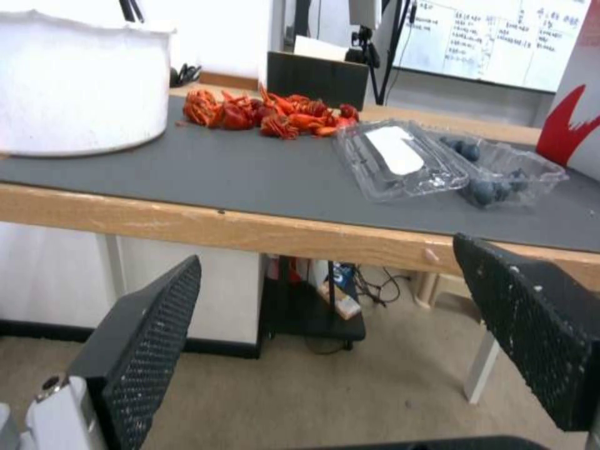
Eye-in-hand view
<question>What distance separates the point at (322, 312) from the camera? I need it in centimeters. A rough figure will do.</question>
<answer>126</answer>
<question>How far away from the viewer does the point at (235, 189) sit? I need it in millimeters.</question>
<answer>270</answer>
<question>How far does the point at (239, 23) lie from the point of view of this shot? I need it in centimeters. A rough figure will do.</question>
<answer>74</answer>
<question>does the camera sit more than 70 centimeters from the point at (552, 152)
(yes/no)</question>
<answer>No</answer>
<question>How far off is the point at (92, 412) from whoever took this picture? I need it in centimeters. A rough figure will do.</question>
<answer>6</answer>
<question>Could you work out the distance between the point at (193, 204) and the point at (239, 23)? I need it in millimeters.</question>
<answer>625</answer>
